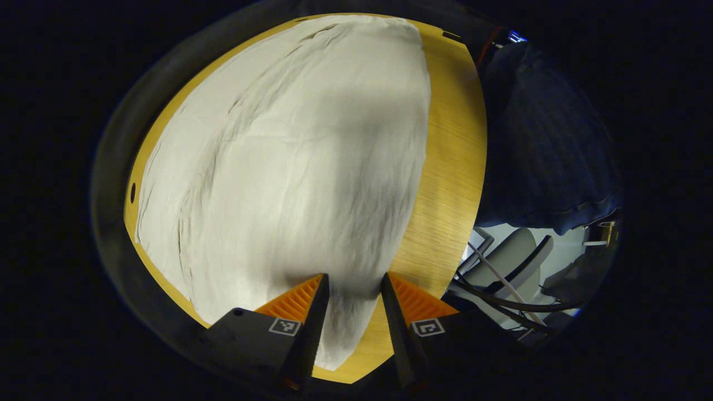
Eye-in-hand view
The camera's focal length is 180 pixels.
The point at (397, 288) lies at roughly 0.113 meters from the camera.
The point at (296, 317) lies at roughly 0.078 meters from the camera.
The point at (230, 180) lies at roughly 0.143 meters from the camera.
The point at (212, 133) lies at roughly 0.147 meters from the camera.
The point at (295, 296) lies at roughly 0.102 meters from the camera.
The point at (459, 99) lies at roughly 0.155 meters from the camera.
